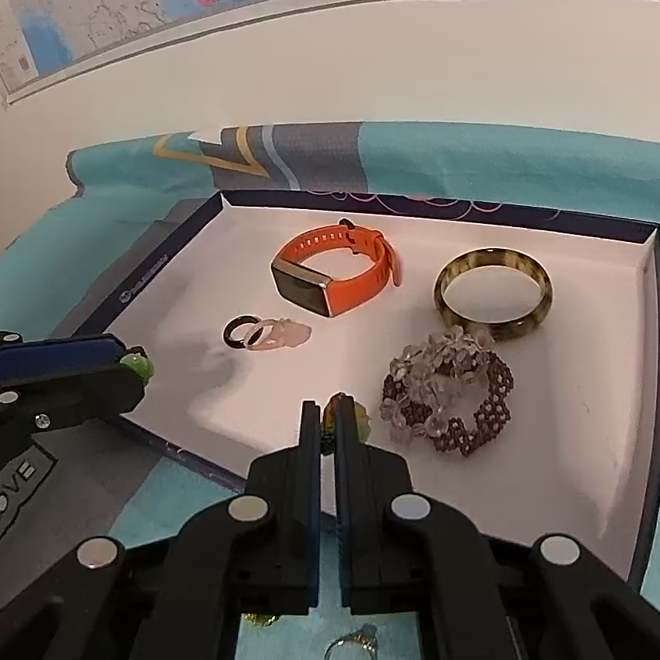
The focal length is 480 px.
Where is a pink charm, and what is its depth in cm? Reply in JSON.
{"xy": [273, 333], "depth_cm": 25.5}
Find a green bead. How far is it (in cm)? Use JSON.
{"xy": [134, 362], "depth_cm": 17.0}
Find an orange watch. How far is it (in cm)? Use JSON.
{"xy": [321, 294], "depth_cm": 24.7}
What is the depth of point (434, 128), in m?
0.317
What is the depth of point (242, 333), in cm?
26.6
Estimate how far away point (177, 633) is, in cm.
4.9
